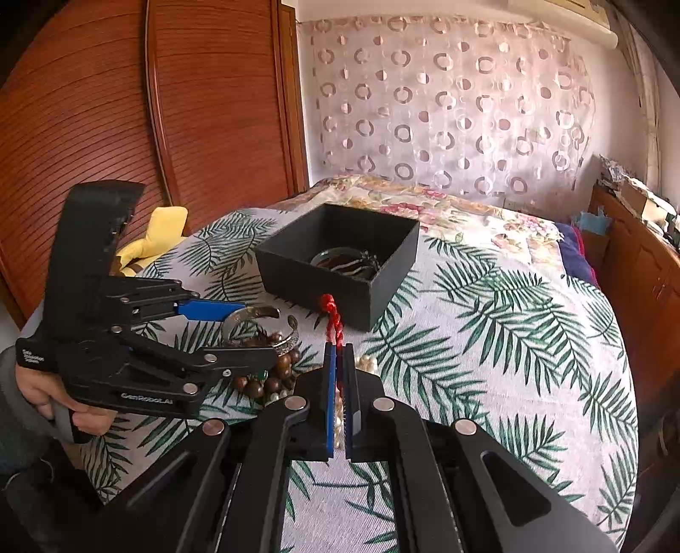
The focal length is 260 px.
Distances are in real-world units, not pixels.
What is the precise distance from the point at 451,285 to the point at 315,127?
89.28 inches

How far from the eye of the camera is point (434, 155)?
5.695 ft

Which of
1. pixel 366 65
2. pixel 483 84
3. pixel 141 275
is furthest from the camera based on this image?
pixel 366 65

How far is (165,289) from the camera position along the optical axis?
173 mm

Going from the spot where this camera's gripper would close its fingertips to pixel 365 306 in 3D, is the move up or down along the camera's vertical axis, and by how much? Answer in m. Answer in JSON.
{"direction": "up", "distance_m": 0.021}

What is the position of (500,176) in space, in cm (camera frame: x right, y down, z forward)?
(121.1, -82.9, 156.2)

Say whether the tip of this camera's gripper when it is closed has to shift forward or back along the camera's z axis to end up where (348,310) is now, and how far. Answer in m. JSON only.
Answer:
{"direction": "forward", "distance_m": 0.091}

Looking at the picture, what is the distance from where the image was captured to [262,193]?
3.937 feet

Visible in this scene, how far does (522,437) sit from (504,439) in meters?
0.017

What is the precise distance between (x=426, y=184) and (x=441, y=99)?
0.719 metres

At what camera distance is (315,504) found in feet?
0.385

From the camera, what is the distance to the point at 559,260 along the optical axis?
766mm

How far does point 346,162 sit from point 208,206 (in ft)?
4.965

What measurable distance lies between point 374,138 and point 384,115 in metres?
0.225

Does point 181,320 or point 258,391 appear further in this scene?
point 181,320

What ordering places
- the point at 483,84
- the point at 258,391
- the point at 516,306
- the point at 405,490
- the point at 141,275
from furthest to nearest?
the point at 483,84 → the point at 141,275 → the point at 516,306 → the point at 258,391 → the point at 405,490

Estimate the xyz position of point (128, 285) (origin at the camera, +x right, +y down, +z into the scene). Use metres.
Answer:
(-0.161, -0.001, 0.153)

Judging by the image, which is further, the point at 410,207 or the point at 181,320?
the point at 410,207

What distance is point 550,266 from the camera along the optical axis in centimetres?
74.1

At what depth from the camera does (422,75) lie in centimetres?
137.3

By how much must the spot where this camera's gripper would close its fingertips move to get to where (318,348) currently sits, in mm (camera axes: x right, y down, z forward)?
(-18, 15, 88)

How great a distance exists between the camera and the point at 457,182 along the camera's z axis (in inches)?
69.70

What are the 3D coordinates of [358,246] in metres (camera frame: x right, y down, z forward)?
(0.024, -0.049, 0.317)

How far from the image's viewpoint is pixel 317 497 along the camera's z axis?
121 mm

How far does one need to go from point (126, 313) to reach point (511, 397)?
287 millimetres

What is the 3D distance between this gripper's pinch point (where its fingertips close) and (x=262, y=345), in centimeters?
8.6

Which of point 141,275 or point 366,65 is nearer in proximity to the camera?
point 141,275
